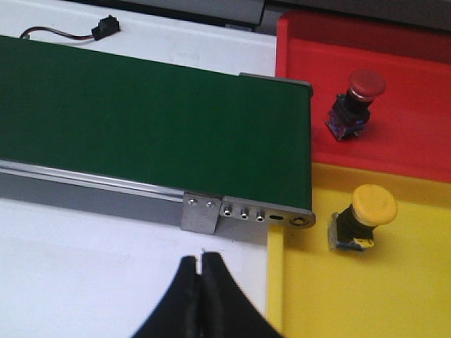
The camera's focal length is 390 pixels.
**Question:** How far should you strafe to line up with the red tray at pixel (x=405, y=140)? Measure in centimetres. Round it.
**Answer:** right 24 centimeters

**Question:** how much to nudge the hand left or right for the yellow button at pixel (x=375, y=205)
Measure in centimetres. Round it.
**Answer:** right 15 centimeters

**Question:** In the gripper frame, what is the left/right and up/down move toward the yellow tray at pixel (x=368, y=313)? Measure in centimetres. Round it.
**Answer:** right 15 centimeters, then down 17 centimeters

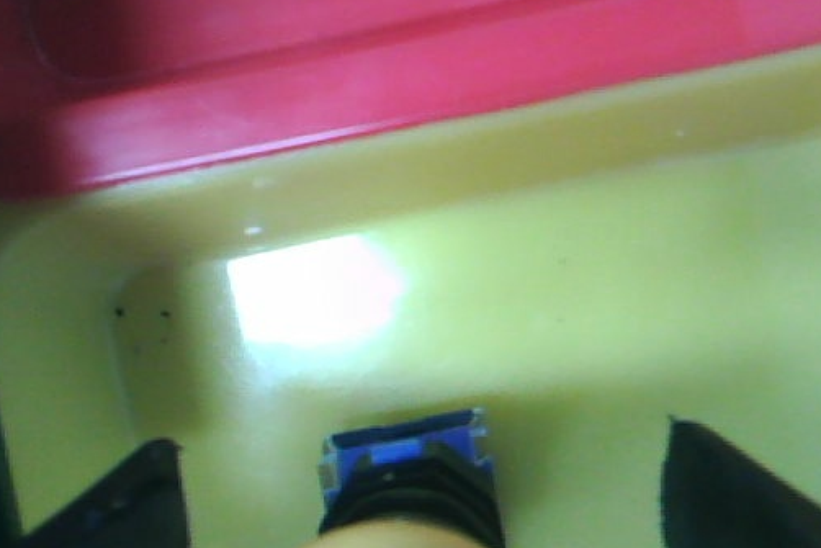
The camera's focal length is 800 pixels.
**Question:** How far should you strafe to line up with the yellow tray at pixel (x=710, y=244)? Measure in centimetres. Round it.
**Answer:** right 5 centimeters

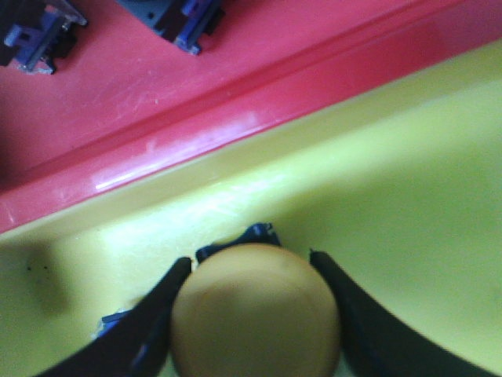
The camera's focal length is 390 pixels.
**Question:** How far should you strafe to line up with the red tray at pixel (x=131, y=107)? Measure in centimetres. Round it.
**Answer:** left 5 centimeters

